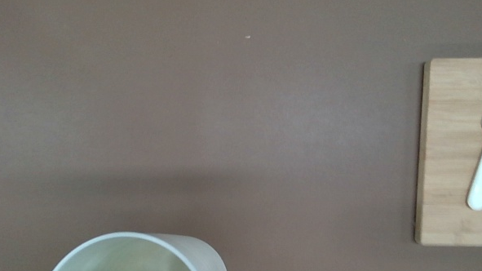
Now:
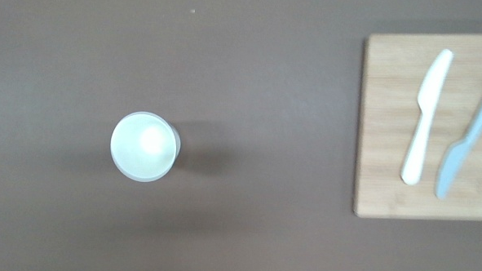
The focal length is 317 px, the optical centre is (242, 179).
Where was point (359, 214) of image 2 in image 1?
[422, 242]
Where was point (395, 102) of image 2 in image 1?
[458, 125]
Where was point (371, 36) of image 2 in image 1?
[432, 60]
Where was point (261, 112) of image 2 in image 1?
[318, 137]
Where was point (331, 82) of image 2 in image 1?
[390, 106]
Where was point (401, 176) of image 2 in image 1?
[467, 202]
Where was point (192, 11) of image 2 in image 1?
[248, 37]
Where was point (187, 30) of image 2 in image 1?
[242, 56]
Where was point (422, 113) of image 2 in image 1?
out of view
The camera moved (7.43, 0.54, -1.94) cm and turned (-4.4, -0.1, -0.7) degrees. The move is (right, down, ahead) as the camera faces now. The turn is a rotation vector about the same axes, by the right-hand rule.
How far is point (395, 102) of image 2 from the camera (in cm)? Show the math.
Match in image 1: (458, 125)
Lens distortion: small
Corrected for the turn = (458, 125) rotated by (4.4, 0.1, 0.7) degrees = (463, 102)
Shift in x = 463 - 395 = 68 px
Pixels from centre = 463 - 242 = 221 px
Depth = (focal length * move right - pixels from centre * move ahead) / shift = (317 * 7.43 - 221 * (-1.94)) / 68 = (2355.31 - (-428.74)) / 68 = 2784.05 / 68 = 40.9 cm
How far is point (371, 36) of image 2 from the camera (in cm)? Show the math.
Match in image 1: (432, 60)
Lens distortion: small
Corrected for the turn = (432, 60) rotated by (4.4, 0.1, 0.7) degrees = (441, 34)
Shift in x = 441 - 371 = 70 px
Pixels from centre = 441 - 242 = 199 px
Depth = (focal length * move right - pixels from centre * move ahead) / shift = (317 * 7.43 - 199 * (-1.94)) / 70 = (2355.31 - (-386.06)) / 70 = 2741.37 / 70 = 39.2 cm
